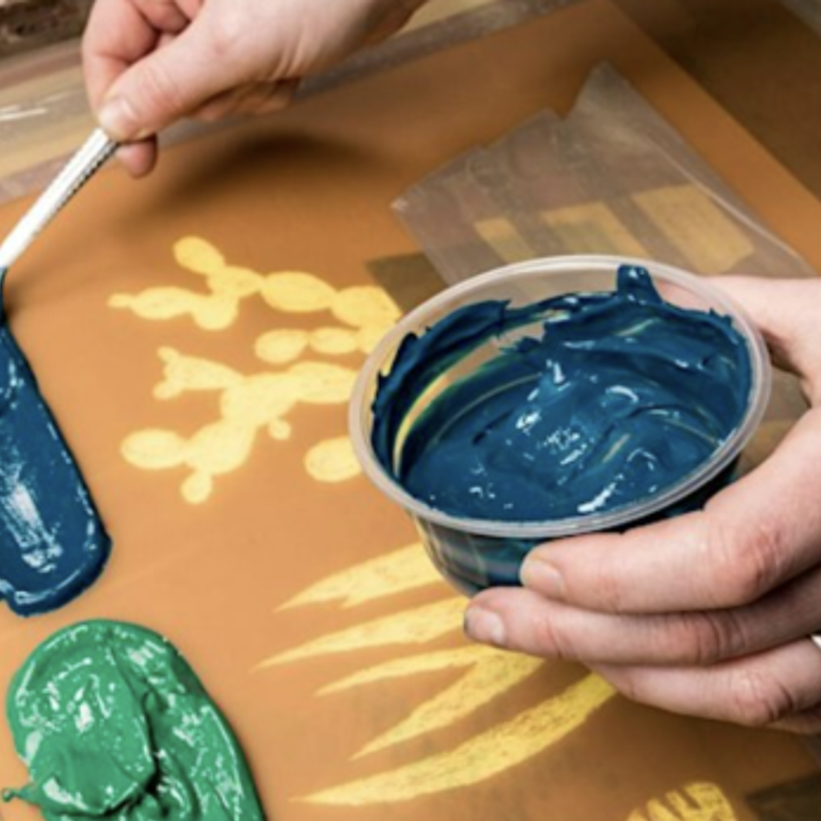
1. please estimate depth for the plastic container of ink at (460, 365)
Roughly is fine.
Roughly 63 centimeters.
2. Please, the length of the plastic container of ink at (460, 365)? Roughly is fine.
Roughly 12 centimeters.
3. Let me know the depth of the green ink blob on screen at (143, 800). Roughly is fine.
Roughly 62 centimeters.
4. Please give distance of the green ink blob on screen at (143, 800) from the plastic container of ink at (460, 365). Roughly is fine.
Roughly 16 centimeters.
